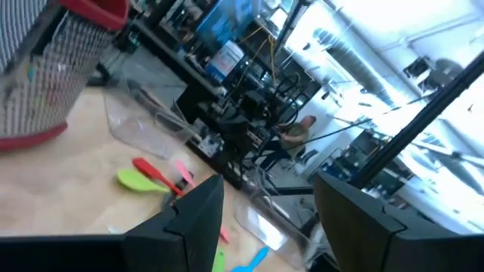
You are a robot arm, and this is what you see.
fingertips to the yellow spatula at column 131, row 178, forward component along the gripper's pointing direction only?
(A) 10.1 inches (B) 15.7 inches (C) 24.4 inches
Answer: A
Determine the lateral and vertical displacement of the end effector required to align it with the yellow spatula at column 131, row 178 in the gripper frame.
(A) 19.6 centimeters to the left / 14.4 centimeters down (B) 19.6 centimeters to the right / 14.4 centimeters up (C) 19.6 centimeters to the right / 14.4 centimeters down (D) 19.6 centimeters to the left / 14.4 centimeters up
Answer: A
